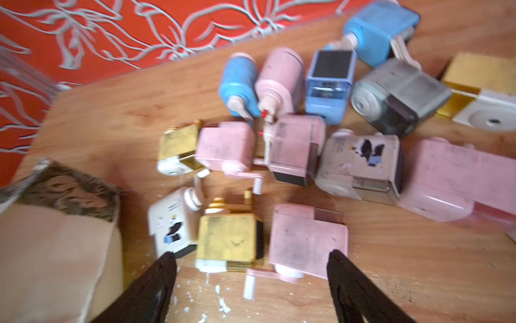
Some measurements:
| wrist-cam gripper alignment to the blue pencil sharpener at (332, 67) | Right 10.5cm; up 8.1cm. |
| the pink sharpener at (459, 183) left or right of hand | Right. |
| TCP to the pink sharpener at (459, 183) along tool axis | 8.9cm. |
